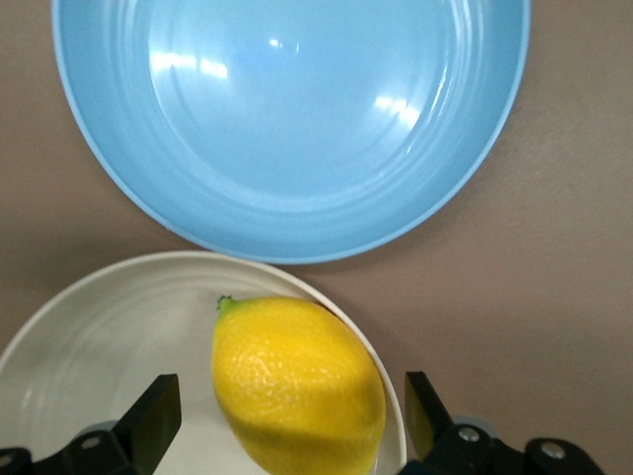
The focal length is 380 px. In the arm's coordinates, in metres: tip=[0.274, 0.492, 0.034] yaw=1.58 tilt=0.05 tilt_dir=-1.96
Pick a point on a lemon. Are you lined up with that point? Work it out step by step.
Lemon: at (298, 389)
Where the gripper would land: (293, 378)
Gap right in the image ≈ 0.004 m
Gap up in the image ≈ 0.005 m (measured in the arm's xy plane; from this camera angle, the point appears below the landing spot)
Image right, in the arm's axes = (cos(yaw), sin(yaw)) = (cos(1.58), sin(1.58)) = (-0.009, 1.000)
Image up, in the arm's axes = (-sin(yaw), cos(yaw)) = (-1.000, -0.009)
Move = gap right × image right + gap up × image up = 0.004 × (-0.009, 1.000) + 0.005 × (-1.000, -0.009) = (-0.005, 0.004) m
Goal = tip + move = (0.274, 0.492) + (-0.005, 0.004) = (0.269, 0.496) m
Length of the move = √((-0.005)² + 0.004²) = 0.006 m
Lined up (within 0.02 m)? 0.006 < 0.02, so yes
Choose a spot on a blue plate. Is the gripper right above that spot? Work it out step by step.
Blue plate: at (287, 119)
Where the gripper would land: (293, 378)
Gap right in the image ≈ -0.005 m
Gap up in the image ≈ 0.115 m
Image right, in the arm's axes = (cos(yaw), sin(yaw)) = (cos(1.58), sin(1.58)) = (-0.009, 1.000)
Image up, in the arm's axes = (-sin(yaw), cos(yaw)) = (-1.000, -0.009)
Move = gap right × image right + gap up × image up = -0.005 × (-0.009, 1.000) + 0.115 × (-1.000, -0.009) = (-0.115, -0.006) m
Goal = tip + move = (0.274, 0.492) + (-0.115, -0.006) = (0.159, 0.486) m
Length of the move = √((-0.115)² + (-0.006)²) = 0.115 m
Lined up (within 0.02 m)? 0.115 ≥ 0.02, so no
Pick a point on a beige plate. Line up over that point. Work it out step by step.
Beige plate: at (89, 341)
Where the gripper would land: (293, 378)
Gap right in the image ≈ -0.104 m
Gap up in the image ≈ 0.007 m
Image right, in the arm's axes = (cos(yaw), sin(yaw)) = (cos(1.58), sin(1.58)) = (-0.009, 1.000)
Image up, in the arm's axes = (-sin(yaw), cos(yaw)) = (-1.000, -0.009)
Move = gap right × image right + gap up × image up = -0.104 × (-0.009, 1.000) + 0.007 × (-1.000, -0.009) = (-0.006, -0.104) m
Goal = tip + move = (0.274, 0.492) + (-0.006, -0.104) = (0.268, 0.388) m
Length of the move = √((-0.006)² + (-0.104)²) = 0.104 m
Lined up already (within 0.02 m)? 0.104 ≥ 0.02, so no
